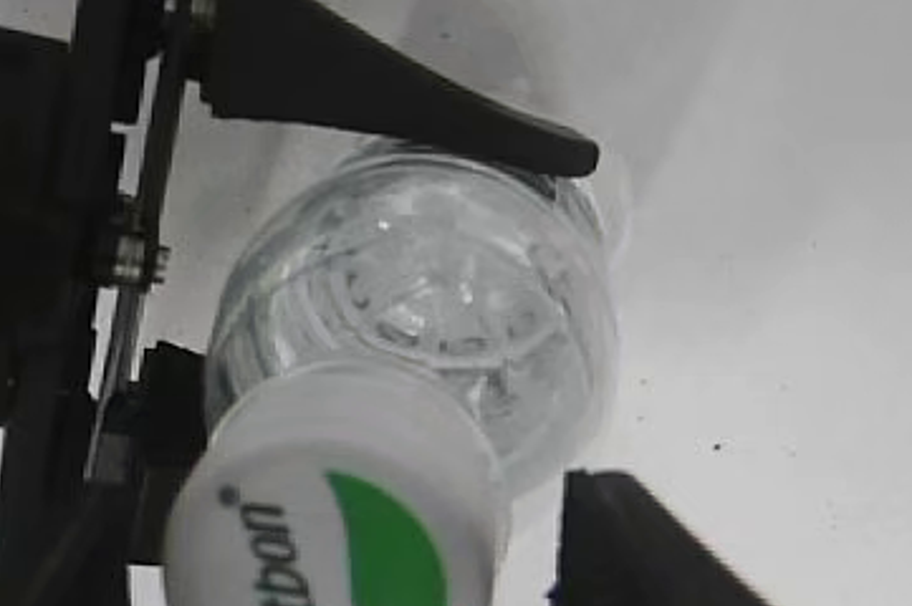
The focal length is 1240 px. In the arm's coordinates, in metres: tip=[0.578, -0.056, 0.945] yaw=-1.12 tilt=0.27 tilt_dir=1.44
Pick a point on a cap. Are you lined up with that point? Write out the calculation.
Cap: pixel (332, 587)
Where the gripper would land: (345, 570)
Offset right in the image ≈ 0.002 m
Offset up in the image ≈ 0.006 m
Image right, in the arm's axes = (cos(yaw), sin(yaw)) = (cos(-1.12), sin(-1.12)) = (0.436, -0.900)
Image up, in the arm's axes = (-sin(yaw), cos(yaw)) = (0.900, 0.436)
Move = offset right × image right + offset up × image up = 0.002 × (0.436, -0.900) + 0.006 × (0.900, 0.436) = (0.006, 0.001) m
New position = tip + move = (0.578, -0.056) + (0.006, 0.001) = (0.584, -0.055) m
Distance to move = √(0.006² + 0.001²) = 0.006 m
Lined up (within 0.02 m)? 0.006 < 0.02, so yes
